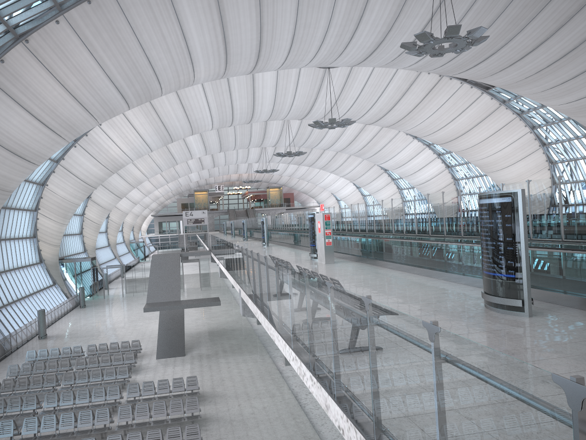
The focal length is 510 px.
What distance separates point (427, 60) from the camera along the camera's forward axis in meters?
33.9

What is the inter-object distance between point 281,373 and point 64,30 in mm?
18109

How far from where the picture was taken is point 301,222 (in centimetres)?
3446

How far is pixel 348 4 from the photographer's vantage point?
2702cm

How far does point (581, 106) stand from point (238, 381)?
102ft

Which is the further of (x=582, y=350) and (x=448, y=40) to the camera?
(x=448, y=40)

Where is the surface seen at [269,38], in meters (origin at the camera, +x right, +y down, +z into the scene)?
(-1.32, -10.09, 28.17)

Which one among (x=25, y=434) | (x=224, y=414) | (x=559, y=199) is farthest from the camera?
(x=224, y=414)

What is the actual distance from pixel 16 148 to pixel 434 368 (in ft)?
93.1

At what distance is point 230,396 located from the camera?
19.4 meters

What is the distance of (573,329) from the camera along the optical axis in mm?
6584

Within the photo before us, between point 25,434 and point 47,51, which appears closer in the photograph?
point 25,434

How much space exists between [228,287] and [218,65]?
29087 millimetres

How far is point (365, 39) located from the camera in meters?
30.3

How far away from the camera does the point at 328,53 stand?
31.8m

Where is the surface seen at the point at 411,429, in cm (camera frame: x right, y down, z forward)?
(68, 119, 289)

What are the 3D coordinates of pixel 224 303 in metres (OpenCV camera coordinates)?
(-5.73, 6.96, 42.14)

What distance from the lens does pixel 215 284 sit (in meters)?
56.2

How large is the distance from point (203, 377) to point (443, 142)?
40812 mm

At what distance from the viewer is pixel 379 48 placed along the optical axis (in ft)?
104

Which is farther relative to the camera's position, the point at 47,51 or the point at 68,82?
the point at 68,82

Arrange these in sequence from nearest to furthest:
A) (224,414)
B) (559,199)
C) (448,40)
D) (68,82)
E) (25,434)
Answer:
(559,199)
(25,434)
(224,414)
(448,40)
(68,82)

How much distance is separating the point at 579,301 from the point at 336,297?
5.37 m
